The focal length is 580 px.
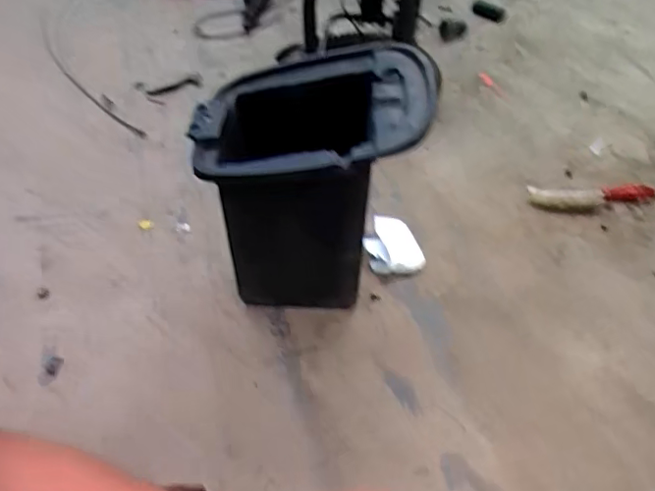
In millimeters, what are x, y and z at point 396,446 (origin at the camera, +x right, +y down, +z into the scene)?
(86, 252, 722)

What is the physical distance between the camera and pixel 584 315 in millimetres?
860

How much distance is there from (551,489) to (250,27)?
94.7 centimetres

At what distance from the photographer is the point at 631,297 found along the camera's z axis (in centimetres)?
87.0

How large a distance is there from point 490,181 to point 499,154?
6.3 cm

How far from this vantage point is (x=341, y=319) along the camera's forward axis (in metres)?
0.834

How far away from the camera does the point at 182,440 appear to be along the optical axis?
73.7cm

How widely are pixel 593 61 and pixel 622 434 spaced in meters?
0.858

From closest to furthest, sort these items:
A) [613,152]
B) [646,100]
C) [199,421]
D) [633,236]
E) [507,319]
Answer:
[199,421]
[507,319]
[633,236]
[613,152]
[646,100]

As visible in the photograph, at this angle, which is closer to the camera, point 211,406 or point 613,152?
point 211,406

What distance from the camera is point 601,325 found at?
84.7 cm

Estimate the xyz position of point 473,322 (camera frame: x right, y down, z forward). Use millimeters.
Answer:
(217, 114, 853)

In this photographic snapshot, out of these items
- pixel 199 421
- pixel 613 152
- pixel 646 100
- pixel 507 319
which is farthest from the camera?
pixel 646 100

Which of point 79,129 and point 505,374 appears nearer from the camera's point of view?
point 505,374

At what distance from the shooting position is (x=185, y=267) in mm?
901

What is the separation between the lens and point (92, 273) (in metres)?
0.907

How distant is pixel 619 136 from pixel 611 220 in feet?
0.716

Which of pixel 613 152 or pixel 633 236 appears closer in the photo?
pixel 633 236

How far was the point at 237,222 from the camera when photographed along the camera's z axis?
27.42 inches

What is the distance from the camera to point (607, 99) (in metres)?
1.250

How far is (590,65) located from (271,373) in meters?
0.977

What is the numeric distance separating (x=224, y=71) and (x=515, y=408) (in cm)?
80.4

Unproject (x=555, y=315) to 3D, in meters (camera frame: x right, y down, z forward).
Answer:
(0.342, 0.105, 0.863)
